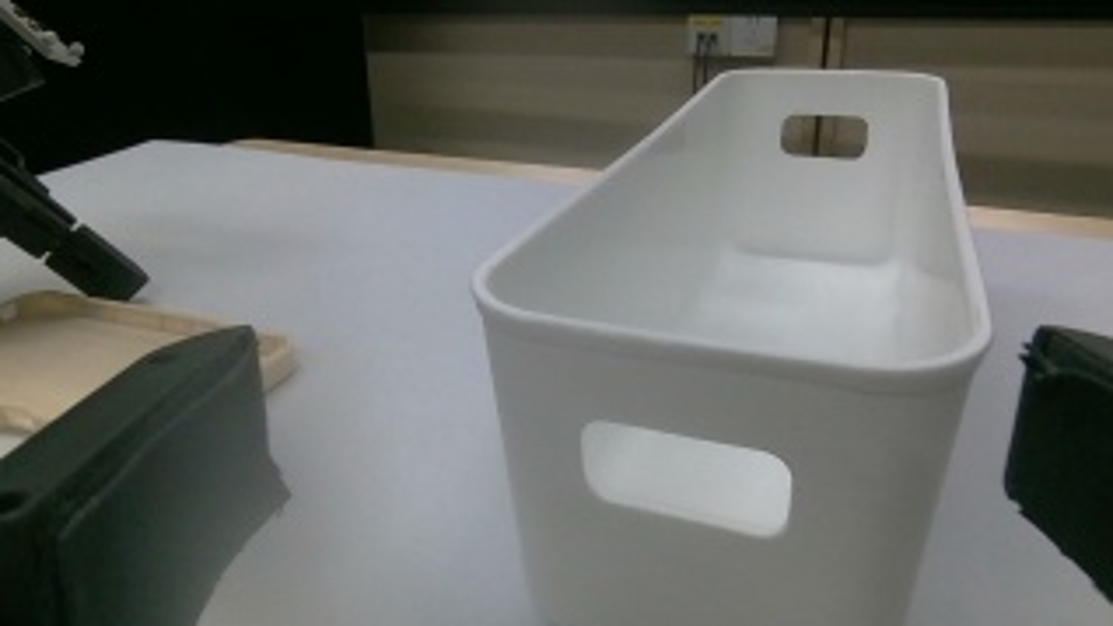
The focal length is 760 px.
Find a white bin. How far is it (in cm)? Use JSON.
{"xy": [733, 309], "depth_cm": 34.3}
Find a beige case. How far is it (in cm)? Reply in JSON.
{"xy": [1, 368], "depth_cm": 33.0}
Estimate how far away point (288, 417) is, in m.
0.289
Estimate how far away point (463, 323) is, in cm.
34.7
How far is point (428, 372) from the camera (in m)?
0.312
